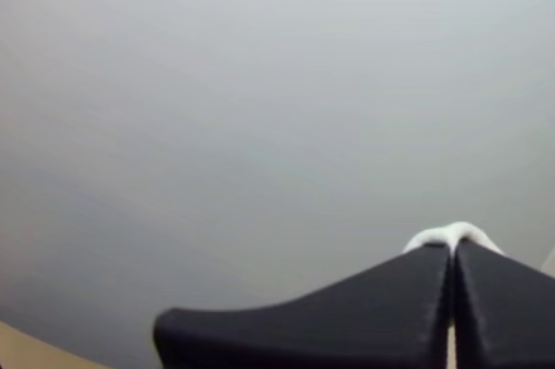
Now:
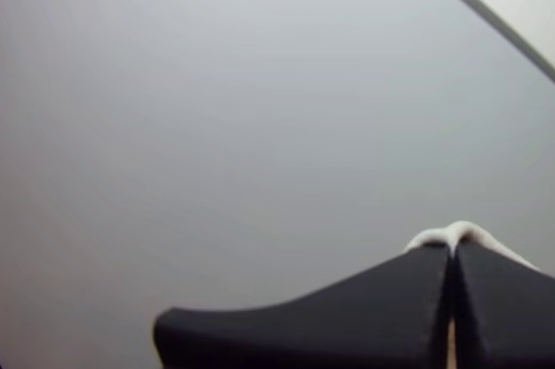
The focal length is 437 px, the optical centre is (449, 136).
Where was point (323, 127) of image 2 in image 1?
out of view
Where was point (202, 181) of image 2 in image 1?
[164, 13]
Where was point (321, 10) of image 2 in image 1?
out of view
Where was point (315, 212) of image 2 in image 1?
[284, 52]
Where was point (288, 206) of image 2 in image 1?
[256, 43]
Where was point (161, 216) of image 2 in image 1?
[115, 54]
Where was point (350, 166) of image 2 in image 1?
[329, 3]
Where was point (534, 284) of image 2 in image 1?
on the gripper
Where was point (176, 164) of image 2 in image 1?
out of view
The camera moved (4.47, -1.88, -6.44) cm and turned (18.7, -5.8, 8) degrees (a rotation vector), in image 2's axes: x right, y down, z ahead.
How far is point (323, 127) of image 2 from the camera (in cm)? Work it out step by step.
In image 1: out of view, so can't triangulate
Depth ≈ 79.6 cm
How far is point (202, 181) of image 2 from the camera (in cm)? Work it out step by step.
In image 1: (164, 13)
Lens distortion: too large to triangulate
Depth ≈ 68.5 cm
